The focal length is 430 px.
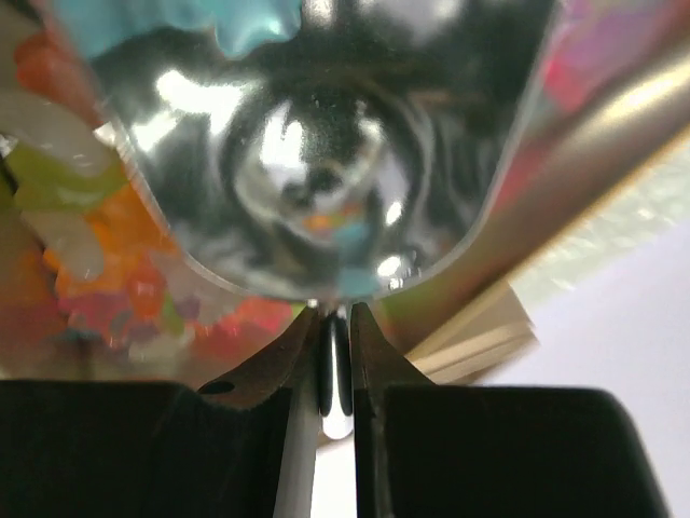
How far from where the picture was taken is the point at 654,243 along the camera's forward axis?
0.38 m

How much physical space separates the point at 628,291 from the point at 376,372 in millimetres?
441

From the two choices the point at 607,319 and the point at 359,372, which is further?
the point at 607,319

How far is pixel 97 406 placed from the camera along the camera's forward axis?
3.3 centimetres

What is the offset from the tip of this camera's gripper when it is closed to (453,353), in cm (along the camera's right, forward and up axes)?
(4.9, 3.7, -2.4)

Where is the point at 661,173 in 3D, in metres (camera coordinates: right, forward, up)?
(0.168, 0.230, 0.046)

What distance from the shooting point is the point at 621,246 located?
348 millimetres

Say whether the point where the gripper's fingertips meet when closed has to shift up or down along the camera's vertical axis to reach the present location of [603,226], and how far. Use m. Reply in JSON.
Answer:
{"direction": "up", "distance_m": 0.039}

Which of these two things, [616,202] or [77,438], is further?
[616,202]

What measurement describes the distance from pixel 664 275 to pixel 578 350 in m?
0.12

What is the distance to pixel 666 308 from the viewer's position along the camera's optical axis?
39.7 centimetres

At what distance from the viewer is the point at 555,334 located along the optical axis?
0.49 meters

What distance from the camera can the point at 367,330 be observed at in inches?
4.34

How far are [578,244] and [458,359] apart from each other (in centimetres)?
16.3

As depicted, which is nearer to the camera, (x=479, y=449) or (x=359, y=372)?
(x=479, y=449)

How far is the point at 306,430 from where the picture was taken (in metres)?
0.07

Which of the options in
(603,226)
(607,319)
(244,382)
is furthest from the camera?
(607,319)

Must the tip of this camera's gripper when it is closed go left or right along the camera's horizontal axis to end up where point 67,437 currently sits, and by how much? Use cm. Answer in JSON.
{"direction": "left", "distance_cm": 1.6}

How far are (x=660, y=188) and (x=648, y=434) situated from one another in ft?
0.95

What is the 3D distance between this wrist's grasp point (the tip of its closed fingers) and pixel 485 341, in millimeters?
79

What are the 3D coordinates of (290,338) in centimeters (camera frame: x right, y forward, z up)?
(-1.5, 10.4, -2.0)

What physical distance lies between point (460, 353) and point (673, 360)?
33.1 cm

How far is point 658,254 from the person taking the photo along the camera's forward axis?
15.78 inches

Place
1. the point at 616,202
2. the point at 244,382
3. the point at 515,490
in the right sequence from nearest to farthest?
the point at 515,490 < the point at 244,382 < the point at 616,202

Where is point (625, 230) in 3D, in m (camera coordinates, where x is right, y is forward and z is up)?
(0.199, 0.308, 0.020)

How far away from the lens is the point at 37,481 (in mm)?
30

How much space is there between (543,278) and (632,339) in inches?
6.24
